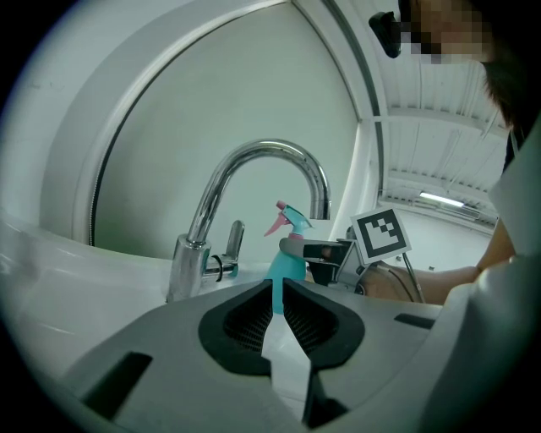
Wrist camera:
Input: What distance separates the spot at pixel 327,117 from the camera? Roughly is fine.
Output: Somewhere near 75 centimeters.
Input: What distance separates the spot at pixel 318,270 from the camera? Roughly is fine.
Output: Somewhere near 21 centimeters.
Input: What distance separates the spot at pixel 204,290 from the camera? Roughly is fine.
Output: Somewhere near 19 centimeters.
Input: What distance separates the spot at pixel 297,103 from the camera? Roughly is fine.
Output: Somewhere near 53 centimeters.
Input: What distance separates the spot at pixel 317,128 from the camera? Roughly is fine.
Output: Somewhere near 69 centimeters.
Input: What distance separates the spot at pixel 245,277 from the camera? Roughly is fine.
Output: Somewhere near 27 centimeters.
